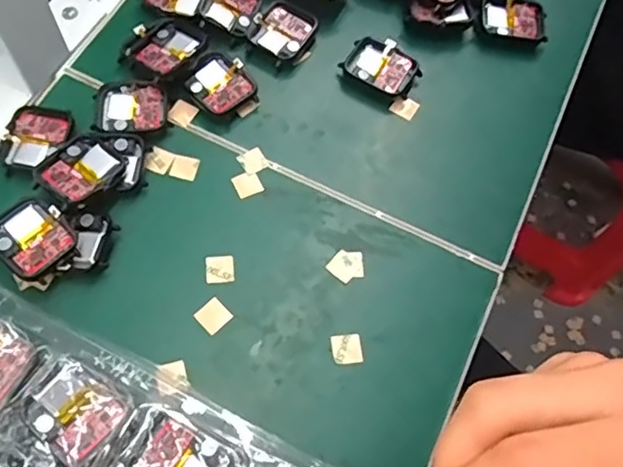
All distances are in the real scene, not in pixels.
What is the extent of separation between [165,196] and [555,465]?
0.246 m

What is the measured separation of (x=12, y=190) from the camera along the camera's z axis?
337 millimetres

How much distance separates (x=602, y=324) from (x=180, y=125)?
1.016m

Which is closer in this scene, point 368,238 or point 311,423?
point 311,423

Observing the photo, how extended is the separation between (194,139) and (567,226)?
1060mm

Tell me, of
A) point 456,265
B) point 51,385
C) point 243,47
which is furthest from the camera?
point 243,47

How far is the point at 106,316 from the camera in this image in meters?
0.312

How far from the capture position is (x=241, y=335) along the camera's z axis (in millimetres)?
317

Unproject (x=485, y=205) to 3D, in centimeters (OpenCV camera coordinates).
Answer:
(10.4, -1.7, 36.4)

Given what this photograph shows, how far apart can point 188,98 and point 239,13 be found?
7.7 centimetres

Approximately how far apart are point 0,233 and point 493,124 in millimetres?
308

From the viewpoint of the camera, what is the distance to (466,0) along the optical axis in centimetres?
41.2

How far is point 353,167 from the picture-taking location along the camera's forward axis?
366 millimetres

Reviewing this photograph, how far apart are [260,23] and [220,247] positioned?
160 mm

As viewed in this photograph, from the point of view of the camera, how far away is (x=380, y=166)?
0.367 metres

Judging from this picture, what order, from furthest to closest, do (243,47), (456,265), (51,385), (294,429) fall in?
(243,47)
(456,265)
(294,429)
(51,385)

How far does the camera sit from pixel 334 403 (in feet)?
1.008

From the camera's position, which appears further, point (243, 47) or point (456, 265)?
point (243, 47)

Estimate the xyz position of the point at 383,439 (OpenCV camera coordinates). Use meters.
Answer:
(0.036, 0.104, 0.301)

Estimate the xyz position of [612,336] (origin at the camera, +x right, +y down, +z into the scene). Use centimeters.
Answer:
(55.5, 19.1, 112.6)

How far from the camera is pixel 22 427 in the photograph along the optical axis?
25.7 centimetres

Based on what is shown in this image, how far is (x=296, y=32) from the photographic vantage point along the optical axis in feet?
1.292

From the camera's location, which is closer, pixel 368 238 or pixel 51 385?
pixel 51 385
